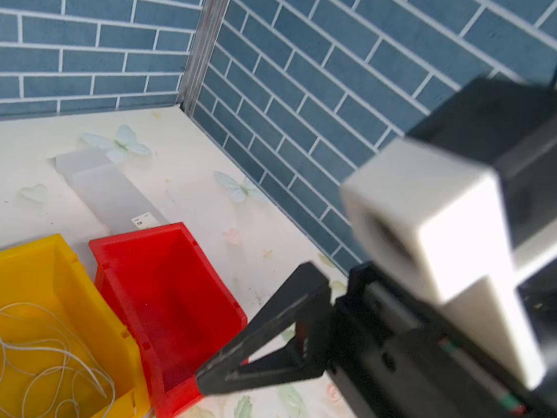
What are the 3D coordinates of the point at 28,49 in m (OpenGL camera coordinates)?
(-0.368, 0.220, -0.468)

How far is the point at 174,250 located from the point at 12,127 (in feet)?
1.055

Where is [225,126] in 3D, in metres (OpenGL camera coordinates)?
(-0.122, 0.164, -0.752)

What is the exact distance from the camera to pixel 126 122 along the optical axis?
0.607 m

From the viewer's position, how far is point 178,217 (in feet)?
1.670

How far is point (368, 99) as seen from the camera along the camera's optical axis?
0.594m

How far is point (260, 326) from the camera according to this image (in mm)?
151

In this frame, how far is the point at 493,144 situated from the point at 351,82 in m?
0.550

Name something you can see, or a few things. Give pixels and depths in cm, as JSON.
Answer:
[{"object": "yellow plastic bin", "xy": [40, 268], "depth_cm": 28.9}]

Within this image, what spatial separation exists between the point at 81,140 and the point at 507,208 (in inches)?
22.68

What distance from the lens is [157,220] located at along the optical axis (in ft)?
1.466

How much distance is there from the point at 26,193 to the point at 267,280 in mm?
356

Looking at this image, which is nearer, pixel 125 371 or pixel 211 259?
pixel 125 371

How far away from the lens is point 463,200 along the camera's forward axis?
7.7 cm

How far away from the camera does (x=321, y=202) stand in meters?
0.679

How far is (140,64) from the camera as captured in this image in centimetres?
64.2

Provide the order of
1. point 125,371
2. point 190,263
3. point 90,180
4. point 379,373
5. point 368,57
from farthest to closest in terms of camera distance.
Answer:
point 368,57, point 90,180, point 190,263, point 125,371, point 379,373

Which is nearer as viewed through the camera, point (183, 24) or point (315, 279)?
point (315, 279)
